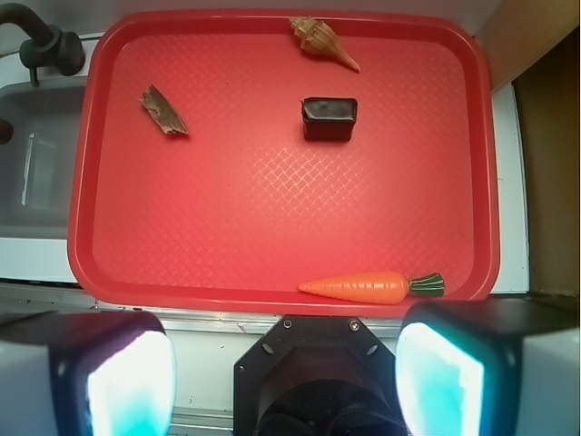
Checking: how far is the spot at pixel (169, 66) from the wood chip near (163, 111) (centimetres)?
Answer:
Looks like 5.6 cm.
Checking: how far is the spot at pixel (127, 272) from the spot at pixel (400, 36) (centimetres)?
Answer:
Looks like 37.7 cm.
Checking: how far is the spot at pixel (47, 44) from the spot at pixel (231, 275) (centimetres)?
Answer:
Looks like 31.0 cm.
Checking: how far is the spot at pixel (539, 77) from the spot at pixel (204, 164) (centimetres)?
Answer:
Looks like 35.0 cm.
